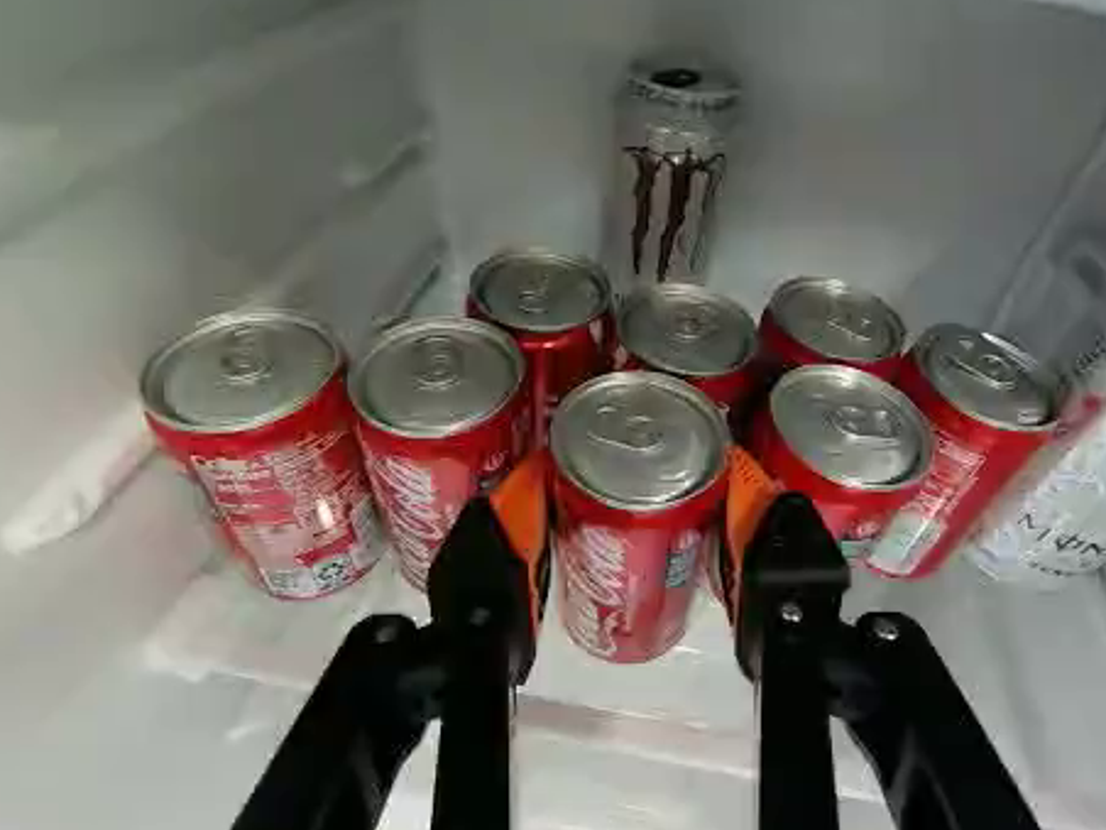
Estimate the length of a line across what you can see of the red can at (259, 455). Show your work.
Real size ≈ 10.3 cm
Endpoints: (229, 313), (289, 596)
Size in the image = √((289 − 229)² + (596 − 313)²) = 289 px
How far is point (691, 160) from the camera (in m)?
0.273
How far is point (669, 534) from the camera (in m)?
0.161
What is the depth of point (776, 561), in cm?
13.1
